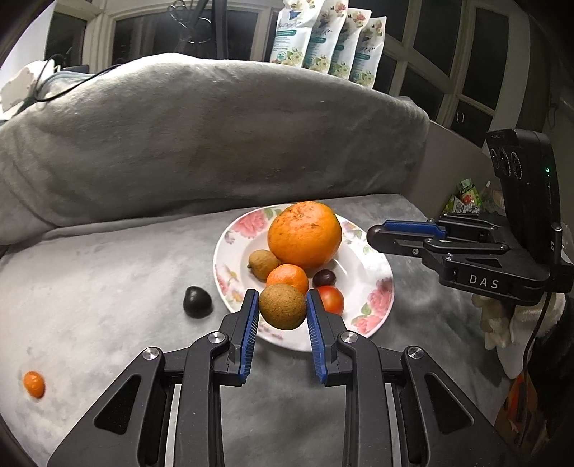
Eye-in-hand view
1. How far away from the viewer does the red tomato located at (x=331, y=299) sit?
17.9 centimetres.
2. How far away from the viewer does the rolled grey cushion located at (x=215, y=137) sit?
21.9 centimetres.
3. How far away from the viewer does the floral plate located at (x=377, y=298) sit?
19.3 centimetres.
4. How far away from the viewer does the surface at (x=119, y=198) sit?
21.5 centimetres.
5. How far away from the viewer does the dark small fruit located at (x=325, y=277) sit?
20.7 centimetres.
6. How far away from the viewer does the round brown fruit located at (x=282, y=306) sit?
10.9 centimetres.
